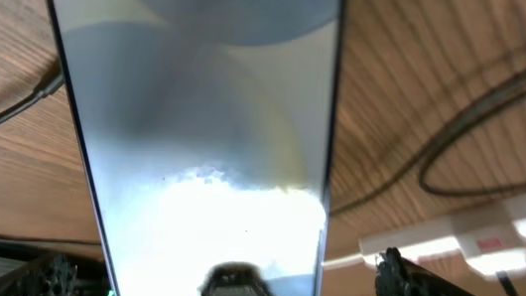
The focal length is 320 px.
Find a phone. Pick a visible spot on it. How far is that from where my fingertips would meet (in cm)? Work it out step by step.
Where the fingertips would meet: pixel (226, 269), depth: about 9.5 cm
Phone: pixel (200, 55), depth: about 8.3 cm
Forward = object depth - fingertip depth = 8.3 - 9.5 = -1.2 cm
Right of the fingertips: about -0.6 cm
Down from the fingertips: about -5.9 cm
Straight-line distance = sqrt(forward^2 + right^2 + down^2) = sqrt((-1.2)^2 + (-0.6)^2 + (-5.9)^2) = 6.1 cm
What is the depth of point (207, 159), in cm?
9.5
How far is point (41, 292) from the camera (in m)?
0.08
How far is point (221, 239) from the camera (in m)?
0.11
